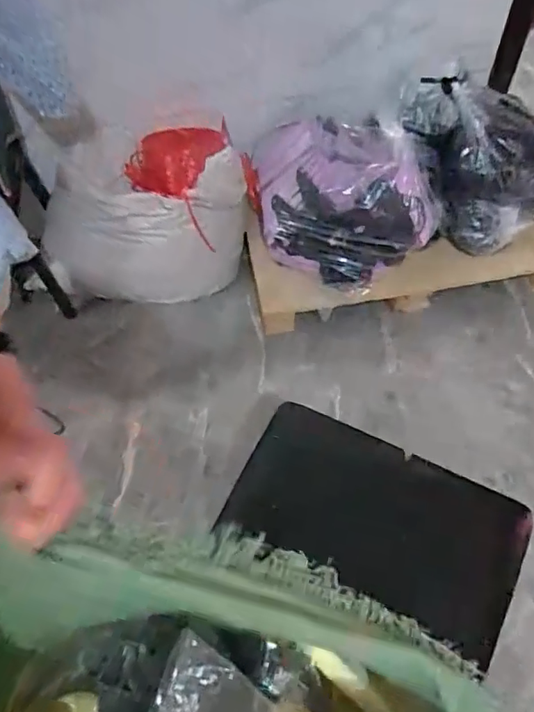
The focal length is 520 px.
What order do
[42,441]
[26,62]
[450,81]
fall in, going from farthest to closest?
[450,81] > [26,62] > [42,441]

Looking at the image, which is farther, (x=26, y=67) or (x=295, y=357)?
(x=295, y=357)

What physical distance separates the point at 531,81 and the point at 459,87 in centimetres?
105.4

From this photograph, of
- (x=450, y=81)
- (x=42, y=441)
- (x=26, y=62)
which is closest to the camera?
(x=42, y=441)

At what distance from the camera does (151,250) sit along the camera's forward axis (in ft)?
5.11

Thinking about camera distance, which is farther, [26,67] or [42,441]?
[26,67]

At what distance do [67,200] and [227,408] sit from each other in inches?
30.08

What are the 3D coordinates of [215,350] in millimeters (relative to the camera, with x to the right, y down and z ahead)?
(-159, -18, 1624)

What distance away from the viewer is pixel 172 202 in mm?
1469

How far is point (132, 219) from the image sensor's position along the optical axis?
1.50m

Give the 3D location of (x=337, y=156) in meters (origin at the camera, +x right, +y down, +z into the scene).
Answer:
(0.198, -0.561, 1.468)

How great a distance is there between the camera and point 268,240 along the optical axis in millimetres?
1545

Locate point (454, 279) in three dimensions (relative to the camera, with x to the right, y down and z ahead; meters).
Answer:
(0.548, -0.223, 1.530)

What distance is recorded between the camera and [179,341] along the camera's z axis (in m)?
1.64

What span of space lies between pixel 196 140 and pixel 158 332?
0.58 metres

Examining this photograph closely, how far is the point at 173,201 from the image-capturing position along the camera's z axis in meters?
1.46

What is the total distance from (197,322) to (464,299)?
2.798ft

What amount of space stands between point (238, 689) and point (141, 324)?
1291 mm

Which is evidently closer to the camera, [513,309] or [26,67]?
[26,67]

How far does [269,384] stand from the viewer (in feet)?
5.21

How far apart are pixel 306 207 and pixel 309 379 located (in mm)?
496

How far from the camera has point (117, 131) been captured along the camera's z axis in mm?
1542

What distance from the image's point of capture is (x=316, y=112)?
167.3 centimetres
